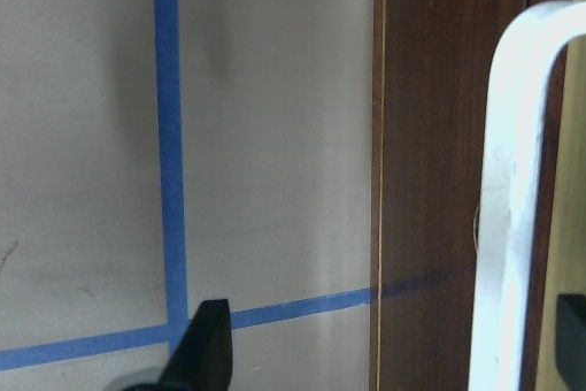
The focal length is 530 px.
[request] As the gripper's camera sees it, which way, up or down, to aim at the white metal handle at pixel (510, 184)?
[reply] Up
